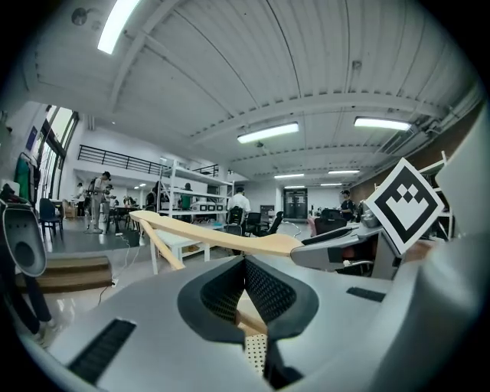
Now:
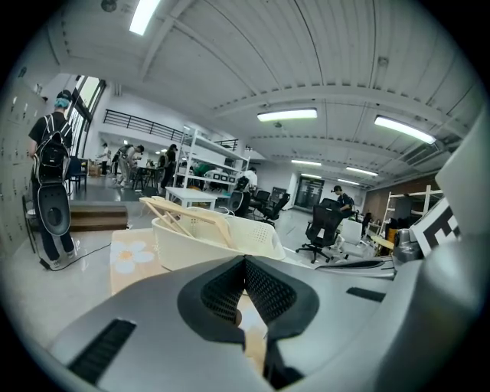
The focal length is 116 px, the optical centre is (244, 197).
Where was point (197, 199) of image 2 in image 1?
[186, 243]
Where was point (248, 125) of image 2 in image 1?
[228, 149]
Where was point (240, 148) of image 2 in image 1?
[223, 173]
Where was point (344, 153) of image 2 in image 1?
[324, 159]
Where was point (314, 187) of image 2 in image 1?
[299, 196]
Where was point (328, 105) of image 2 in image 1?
[306, 116]
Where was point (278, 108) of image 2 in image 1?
[257, 128]
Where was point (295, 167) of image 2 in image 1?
[277, 182]
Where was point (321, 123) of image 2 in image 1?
[301, 135]
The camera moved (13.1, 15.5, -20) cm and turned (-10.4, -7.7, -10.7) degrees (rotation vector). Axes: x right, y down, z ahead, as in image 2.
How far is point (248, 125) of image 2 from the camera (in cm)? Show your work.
Match in image 1: (228, 149)
Lens distortion: too large to triangulate
Depth ≈ 325.6 cm
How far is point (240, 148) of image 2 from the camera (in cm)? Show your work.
Match in image 1: (223, 173)
Lens distortion: small
With the camera's turn undone = (223, 173) rotated by (10.4, 7.7, 10.7) degrees = (245, 148)
Parallax in x = 245 - 240 = 5 px, too small to triangulate
Depth ≈ 391.1 cm
